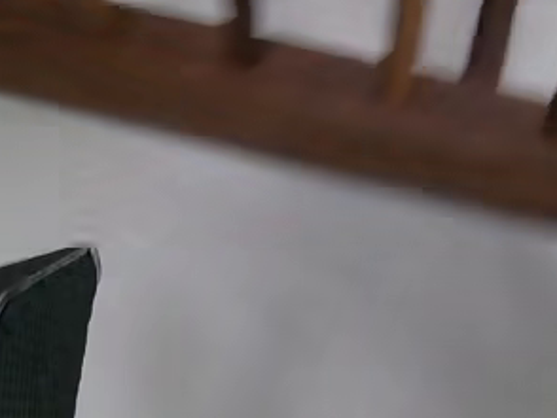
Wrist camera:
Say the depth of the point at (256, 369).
0.158m
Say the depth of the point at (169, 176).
0.193m
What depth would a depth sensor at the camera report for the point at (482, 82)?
0.178m
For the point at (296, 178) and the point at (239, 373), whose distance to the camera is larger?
the point at (296, 178)
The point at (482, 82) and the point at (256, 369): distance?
0.086m
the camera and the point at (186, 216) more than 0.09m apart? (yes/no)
yes
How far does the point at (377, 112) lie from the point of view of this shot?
0.175m
